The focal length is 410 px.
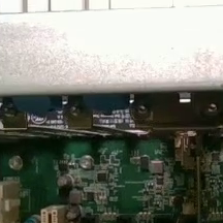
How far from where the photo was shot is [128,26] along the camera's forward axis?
81mm

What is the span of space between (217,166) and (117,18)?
160 mm

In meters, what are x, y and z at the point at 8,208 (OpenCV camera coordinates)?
(-0.054, 0.053, 0.222)

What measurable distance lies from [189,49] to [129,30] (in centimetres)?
1.2

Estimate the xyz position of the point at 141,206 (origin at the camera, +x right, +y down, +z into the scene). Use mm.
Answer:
(18, 55, 228)

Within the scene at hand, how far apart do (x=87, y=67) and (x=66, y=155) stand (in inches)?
6.39

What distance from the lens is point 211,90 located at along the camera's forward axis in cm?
7.9

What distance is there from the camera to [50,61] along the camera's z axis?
8.4cm

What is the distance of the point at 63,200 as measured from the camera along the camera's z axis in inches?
9.34

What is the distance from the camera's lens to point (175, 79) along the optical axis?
7.9 centimetres

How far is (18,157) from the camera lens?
0.801 feet

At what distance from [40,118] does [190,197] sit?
0.419 ft

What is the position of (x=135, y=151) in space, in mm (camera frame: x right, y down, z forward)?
(14, 23, 232)

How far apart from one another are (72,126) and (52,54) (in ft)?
0.152

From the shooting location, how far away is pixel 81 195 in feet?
0.769

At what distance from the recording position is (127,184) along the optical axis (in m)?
0.231

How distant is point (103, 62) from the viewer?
0.269 feet
